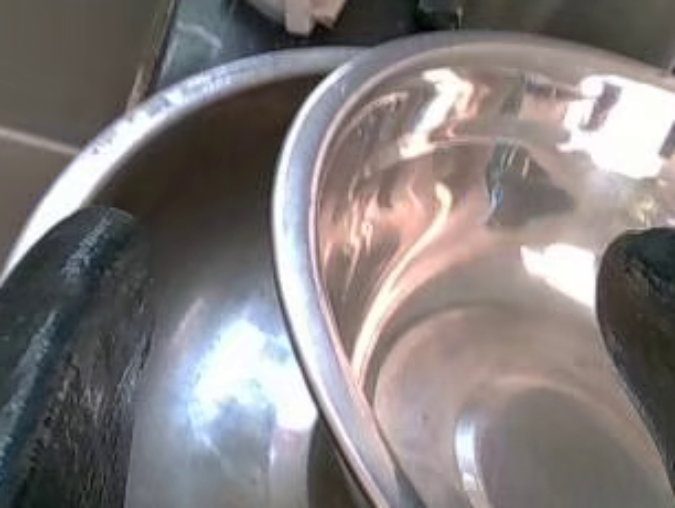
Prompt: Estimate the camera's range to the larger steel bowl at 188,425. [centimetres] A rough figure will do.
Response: Close to 15 cm.

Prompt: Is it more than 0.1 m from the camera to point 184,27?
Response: yep

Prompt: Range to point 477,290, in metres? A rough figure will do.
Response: Maybe 0.18 m.

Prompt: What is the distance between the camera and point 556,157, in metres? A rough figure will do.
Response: Roughly 0.18 m.

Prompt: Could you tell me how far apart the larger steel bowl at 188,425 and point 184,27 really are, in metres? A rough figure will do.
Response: That's roughly 0.12 m.

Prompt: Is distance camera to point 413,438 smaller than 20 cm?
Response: yep

